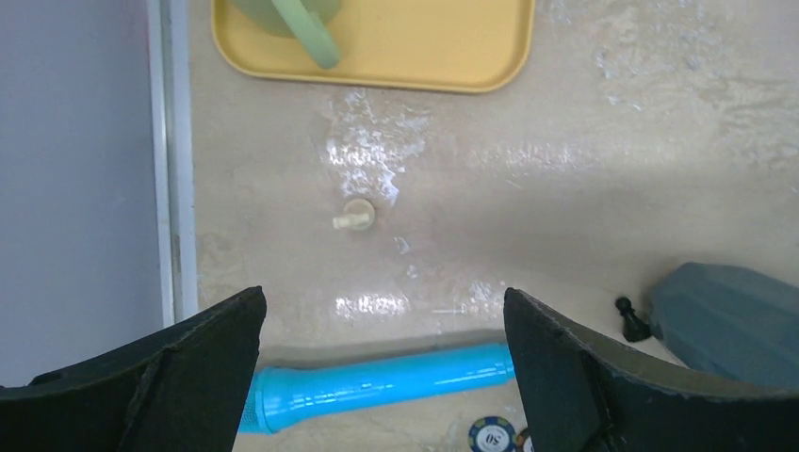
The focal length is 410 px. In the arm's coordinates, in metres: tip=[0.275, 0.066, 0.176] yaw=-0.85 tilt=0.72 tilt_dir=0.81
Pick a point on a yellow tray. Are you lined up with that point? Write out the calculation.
Yellow tray: pixel (420, 44)
Spot straight below the gripper: (409, 234)
Gap right in the picture ≈ 0.006 m
Gap up in the picture ≈ 0.137 m
Picture right, in the arm's axes = (cos(yaw), sin(yaw)) = (cos(-0.85), sin(-0.85)) = (0.660, -0.751)
Picture up, in the arm's axes = (-sin(yaw), cos(yaw)) = (0.751, 0.660)
Move = gap right × picture right + gap up × picture up = 0.006 × (0.660, -0.751) + 0.137 × (0.751, 0.660) = (0.107, 0.086) m
Goal = tip + move = (0.275, 0.066) + (0.107, 0.086) = (0.382, 0.152) m
Distance to move = √(0.107² + 0.086²) = 0.137 m
Lined up (within 0.02 m)? 0.137 ≥ 0.02, so no
